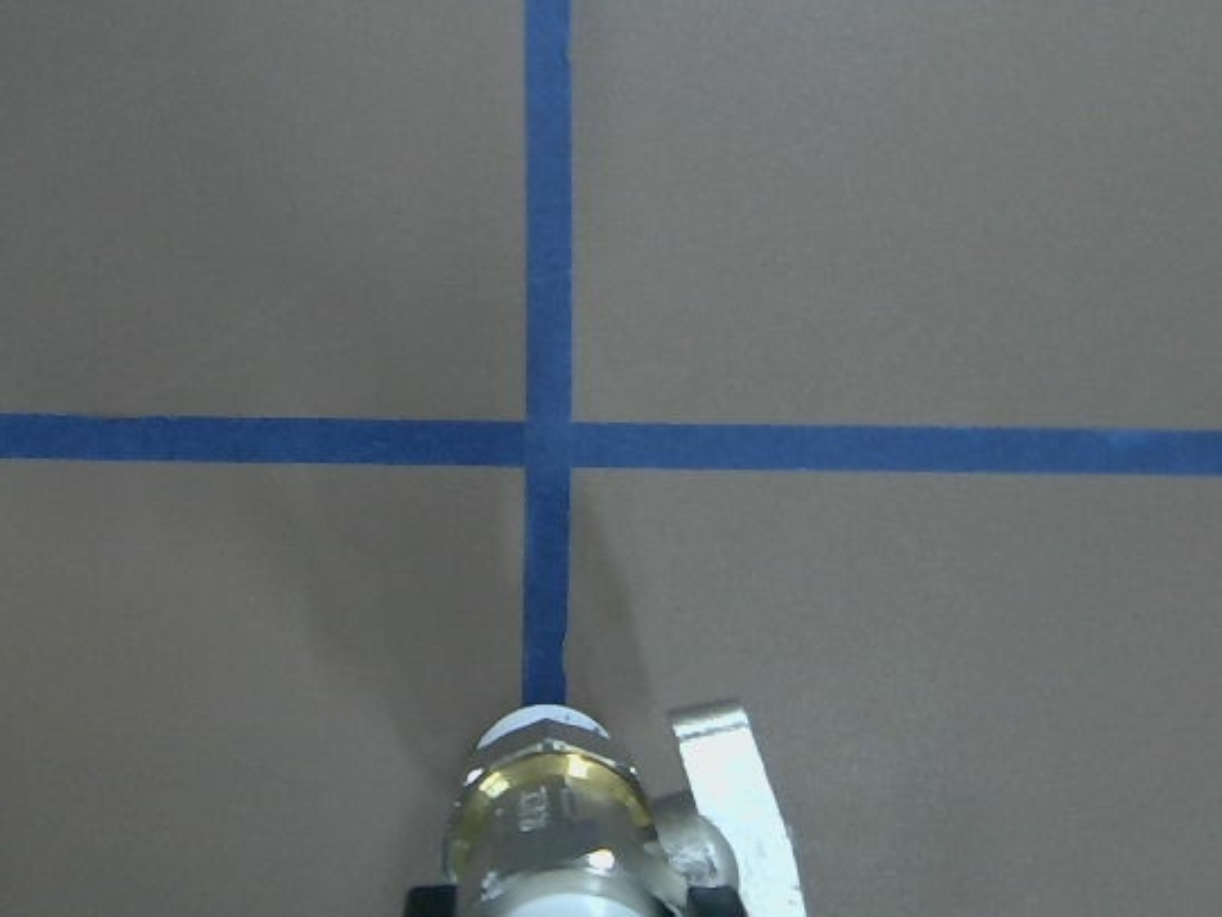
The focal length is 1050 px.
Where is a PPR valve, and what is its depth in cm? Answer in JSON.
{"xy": [556, 832], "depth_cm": 17.1}
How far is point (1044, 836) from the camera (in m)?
0.234
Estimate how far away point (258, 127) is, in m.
0.226
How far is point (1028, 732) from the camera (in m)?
0.233
